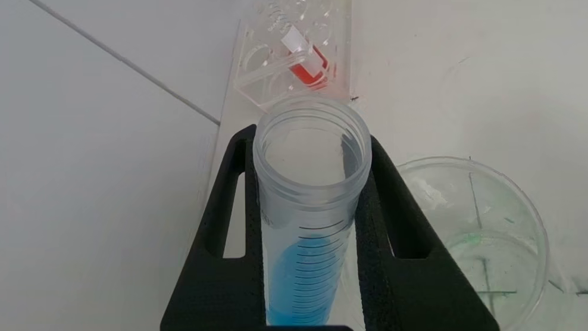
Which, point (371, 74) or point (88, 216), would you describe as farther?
point (371, 74)

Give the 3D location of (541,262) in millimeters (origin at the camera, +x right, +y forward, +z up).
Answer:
(144, 234, -57)

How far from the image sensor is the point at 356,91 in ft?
1.236

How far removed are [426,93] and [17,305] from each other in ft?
1.162

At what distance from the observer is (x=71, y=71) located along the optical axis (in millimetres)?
338

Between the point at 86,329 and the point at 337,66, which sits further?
the point at 337,66

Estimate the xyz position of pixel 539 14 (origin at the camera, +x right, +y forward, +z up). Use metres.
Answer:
(0.186, 0.299, 0.115)

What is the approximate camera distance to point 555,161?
0.253m

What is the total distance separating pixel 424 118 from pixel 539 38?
98 mm

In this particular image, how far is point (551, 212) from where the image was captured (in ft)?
0.799

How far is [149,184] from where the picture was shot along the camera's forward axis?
0.375 meters

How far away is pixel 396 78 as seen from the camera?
356mm

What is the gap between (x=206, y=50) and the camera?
18.86 inches

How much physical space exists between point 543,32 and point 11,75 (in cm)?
42.1

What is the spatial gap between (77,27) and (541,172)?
405 mm

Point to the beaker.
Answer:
(478, 240)

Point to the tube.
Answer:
[309,211]

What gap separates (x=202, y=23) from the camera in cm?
48.0

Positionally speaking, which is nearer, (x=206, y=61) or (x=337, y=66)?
(x=337, y=66)
